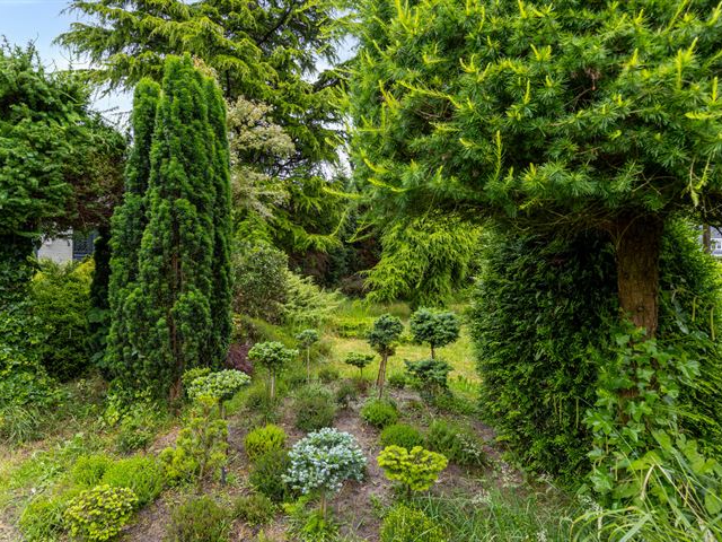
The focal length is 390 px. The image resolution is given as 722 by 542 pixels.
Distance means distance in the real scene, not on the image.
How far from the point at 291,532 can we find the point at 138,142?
3.63 meters

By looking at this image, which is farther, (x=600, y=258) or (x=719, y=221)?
(x=600, y=258)

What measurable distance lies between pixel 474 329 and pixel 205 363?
264 cm

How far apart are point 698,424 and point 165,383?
4.11 m

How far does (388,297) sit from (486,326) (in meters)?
6.27

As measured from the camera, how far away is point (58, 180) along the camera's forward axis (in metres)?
3.54

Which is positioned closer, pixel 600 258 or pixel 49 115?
pixel 600 258

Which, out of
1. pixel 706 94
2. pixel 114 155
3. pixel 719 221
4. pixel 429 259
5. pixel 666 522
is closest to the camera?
pixel 706 94

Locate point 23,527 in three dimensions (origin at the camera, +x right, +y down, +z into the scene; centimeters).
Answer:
(-200, 152, 223)

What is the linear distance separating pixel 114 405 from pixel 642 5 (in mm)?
4573

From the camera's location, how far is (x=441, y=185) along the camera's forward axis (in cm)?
151

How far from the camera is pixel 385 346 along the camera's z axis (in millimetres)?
3978

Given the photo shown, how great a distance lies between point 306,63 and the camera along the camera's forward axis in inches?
450

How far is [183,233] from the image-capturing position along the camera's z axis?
3635 millimetres

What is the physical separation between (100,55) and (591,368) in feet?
40.2

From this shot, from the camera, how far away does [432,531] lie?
198 centimetres

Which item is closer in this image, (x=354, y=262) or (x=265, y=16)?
(x=265, y=16)

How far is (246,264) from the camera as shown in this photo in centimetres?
678

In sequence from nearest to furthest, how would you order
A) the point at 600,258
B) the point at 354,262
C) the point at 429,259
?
1. the point at 600,258
2. the point at 429,259
3. the point at 354,262

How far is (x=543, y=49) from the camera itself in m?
1.38

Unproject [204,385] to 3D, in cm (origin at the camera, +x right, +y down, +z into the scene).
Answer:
(-117, 86, 287)

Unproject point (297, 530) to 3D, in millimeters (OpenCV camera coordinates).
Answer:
(-366, 1476, 2213)

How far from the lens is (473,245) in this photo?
9722mm
